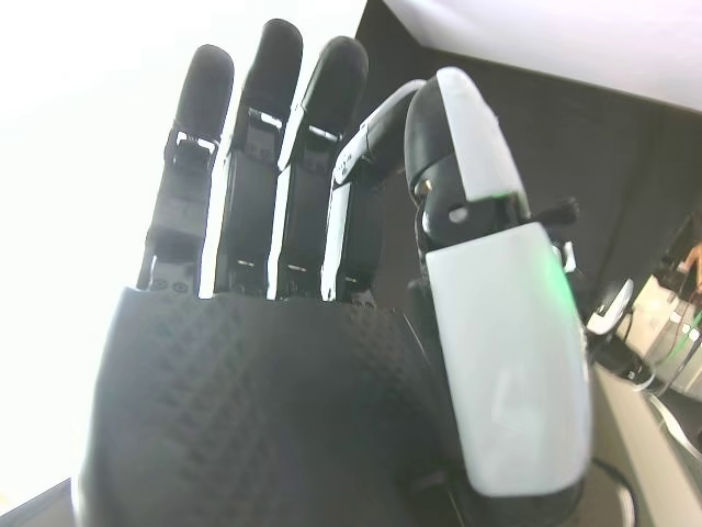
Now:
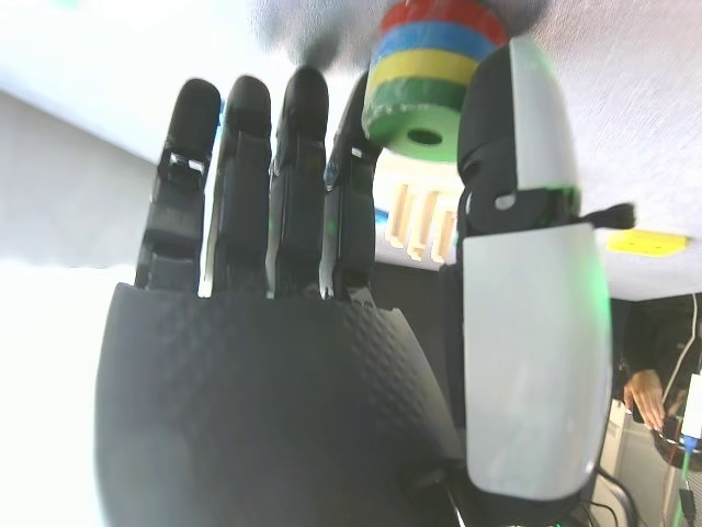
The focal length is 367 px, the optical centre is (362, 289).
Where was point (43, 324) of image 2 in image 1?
[162, 26]
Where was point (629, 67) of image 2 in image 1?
out of view
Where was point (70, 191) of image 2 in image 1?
out of view
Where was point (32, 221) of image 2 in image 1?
out of view
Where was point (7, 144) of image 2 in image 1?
out of view
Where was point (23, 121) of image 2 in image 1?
out of view
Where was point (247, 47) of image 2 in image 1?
out of view
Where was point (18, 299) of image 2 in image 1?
out of view
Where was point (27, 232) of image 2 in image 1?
out of view
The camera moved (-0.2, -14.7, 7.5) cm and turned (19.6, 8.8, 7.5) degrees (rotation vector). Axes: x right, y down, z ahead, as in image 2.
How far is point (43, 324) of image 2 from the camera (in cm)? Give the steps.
Same point in image 1: (162, 26)
Lens distortion: too large to triangulate
Depth ≈ 34.1 cm
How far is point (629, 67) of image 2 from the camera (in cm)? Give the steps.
Same point in image 1: out of view, so can't triangulate
Depth ≈ 12.1 cm
